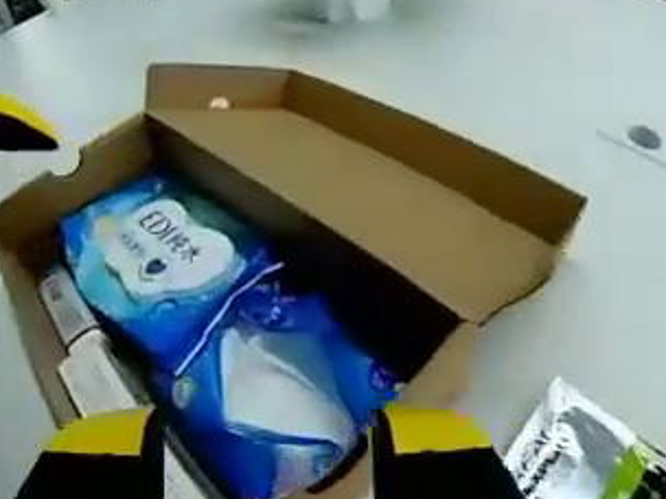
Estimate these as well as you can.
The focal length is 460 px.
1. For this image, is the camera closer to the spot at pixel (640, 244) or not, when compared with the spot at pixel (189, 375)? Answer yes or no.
no
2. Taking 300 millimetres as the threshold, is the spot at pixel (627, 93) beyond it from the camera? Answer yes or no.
yes
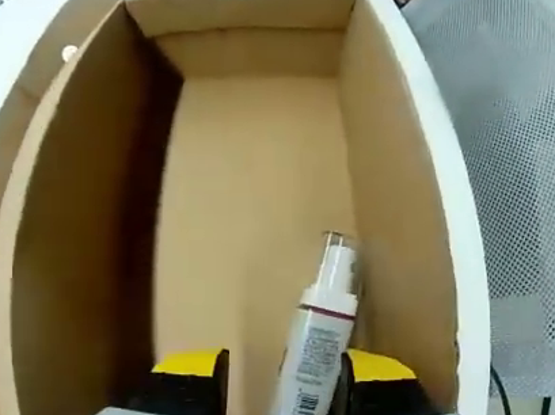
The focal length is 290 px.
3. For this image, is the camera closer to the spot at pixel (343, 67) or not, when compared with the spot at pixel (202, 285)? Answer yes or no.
no
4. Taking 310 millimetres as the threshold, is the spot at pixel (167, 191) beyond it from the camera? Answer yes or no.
no
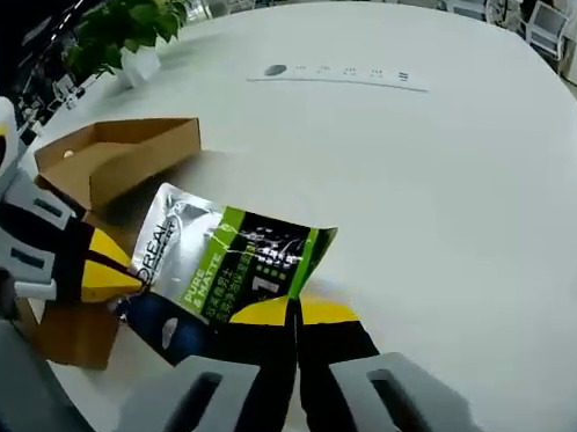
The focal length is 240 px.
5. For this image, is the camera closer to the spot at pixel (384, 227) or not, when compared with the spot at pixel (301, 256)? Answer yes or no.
no
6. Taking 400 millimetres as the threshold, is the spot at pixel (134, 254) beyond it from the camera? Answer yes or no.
no
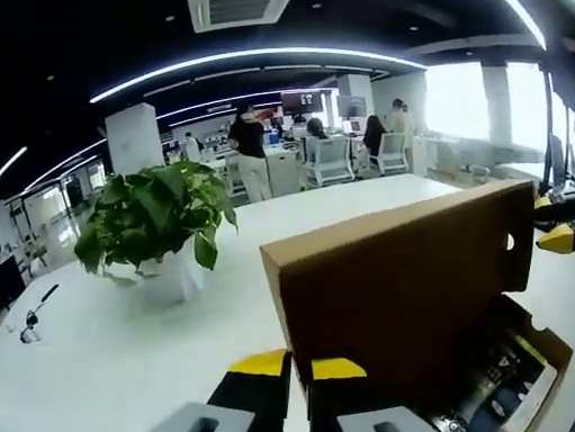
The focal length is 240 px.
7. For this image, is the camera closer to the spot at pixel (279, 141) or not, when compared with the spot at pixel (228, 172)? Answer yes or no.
no
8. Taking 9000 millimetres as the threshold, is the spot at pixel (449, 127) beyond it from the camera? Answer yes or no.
no
